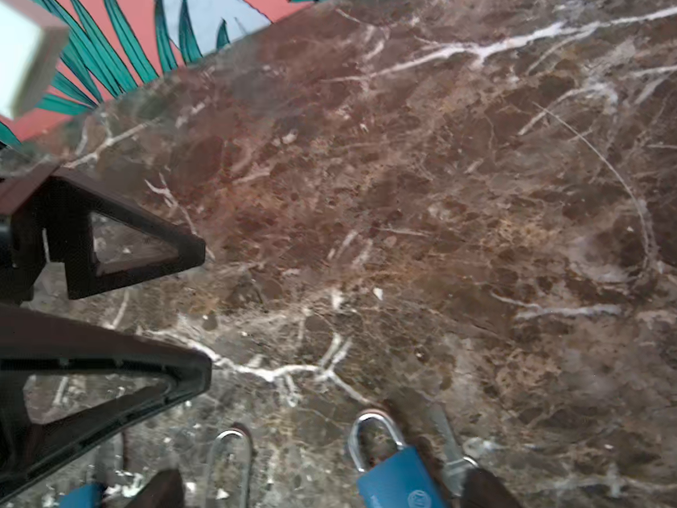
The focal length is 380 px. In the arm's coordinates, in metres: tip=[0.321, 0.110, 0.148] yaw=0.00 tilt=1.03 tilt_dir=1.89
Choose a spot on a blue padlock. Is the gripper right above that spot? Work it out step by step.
Blue padlock: pixel (398, 489)
Going straight down, the gripper lands at: (430, 488)
Gap right in the image ~ -0.016 m
Gap up in the image ~ 0.000 m
Image right, in the arm's axes = (cos(yaw), sin(yaw)) = (cos(0.00), sin(0.00)) = (1.000, 0.000)
Image up, in the arm's axes = (-sin(yaw), cos(yaw)) = (0.000, 1.000)
Move = gap right * image right + gap up * image up = -0.016 * (1.000, 0.000) + 0.000 * (0.000, 1.000) = (-0.016, 0.000) m
Goal = tip + move = (0.321, 0.110) + (-0.016, 0.000) = (0.305, 0.110) m
Length of the move = sqrt((-0.016)**2 + 0.000**2) = 0.016 m
Lined up (within 0.02 m)? 0.016 < 0.02, so yes
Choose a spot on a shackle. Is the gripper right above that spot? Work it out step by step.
Shackle: pixel (371, 413)
Going straight down, the gripper lands at: (430, 488)
Gap right in the image ~ -0.029 m
Gap up in the image ~ 0.036 m
Image right, in the arm's axes = (cos(yaw), sin(yaw)) = (cos(0.00), sin(0.00)) = (1.000, 0.000)
Image up, in the arm's axes = (-sin(yaw), cos(yaw)) = (0.000, 1.000)
Move = gap right * image right + gap up * image up = -0.029 * (1.000, 0.000) + 0.036 * (0.000, 1.000) = (-0.029, 0.036) m
Goal = tip + move = (0.321, 0.110) + (-0.029, 0.036) = (0.292, 0.146) m
Length of the move = sqrt((-0.029)**2 + 0.036**2) = 0.046 m
Lined up (within 0.02 m)? 0.046 >= 0.02, so no
